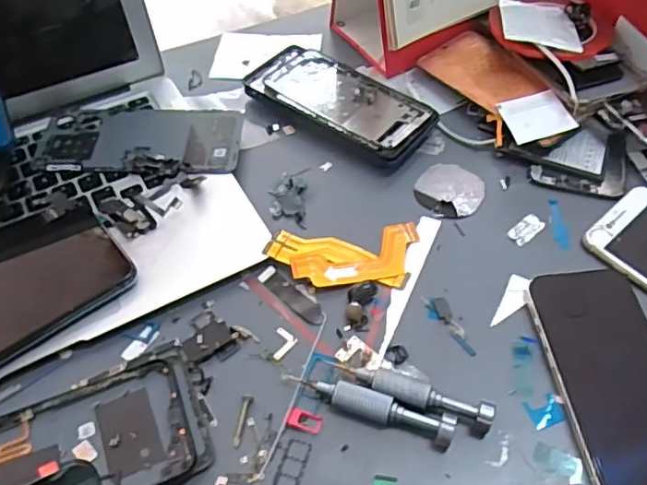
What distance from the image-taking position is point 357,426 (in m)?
0.346

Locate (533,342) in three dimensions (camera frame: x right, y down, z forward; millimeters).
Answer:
(137, 65, 373)

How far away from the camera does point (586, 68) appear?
47.4 cm

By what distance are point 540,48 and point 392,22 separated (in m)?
0.127

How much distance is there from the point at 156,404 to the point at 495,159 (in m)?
0.315

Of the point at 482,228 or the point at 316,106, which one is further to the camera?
the point at 316,106

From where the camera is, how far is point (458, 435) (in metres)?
0.341

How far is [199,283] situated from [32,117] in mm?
217

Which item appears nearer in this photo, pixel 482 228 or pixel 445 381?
pixel 445 381

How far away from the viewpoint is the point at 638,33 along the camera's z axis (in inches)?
19.48

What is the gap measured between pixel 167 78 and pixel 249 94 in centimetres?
7.4

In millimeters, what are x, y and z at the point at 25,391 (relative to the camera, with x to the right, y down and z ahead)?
(-180, 90, 368)

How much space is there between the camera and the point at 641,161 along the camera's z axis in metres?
0.464

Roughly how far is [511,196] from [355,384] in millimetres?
203

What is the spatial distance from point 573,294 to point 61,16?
0.526m

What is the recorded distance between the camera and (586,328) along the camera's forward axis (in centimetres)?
36.5

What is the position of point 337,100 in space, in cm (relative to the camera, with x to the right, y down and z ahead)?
(1.2, -12.0, 49.7)

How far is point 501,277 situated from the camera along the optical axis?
40.4 cm

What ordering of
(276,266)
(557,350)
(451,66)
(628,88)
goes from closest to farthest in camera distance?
(557,350) → (276,266) → (628,88) → (451,66)

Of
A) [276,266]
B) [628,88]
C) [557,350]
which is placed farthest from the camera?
[628,88]

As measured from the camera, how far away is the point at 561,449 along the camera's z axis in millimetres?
331

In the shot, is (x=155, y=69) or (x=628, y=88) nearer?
(x=628, y=88)

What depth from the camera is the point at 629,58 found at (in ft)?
1.668
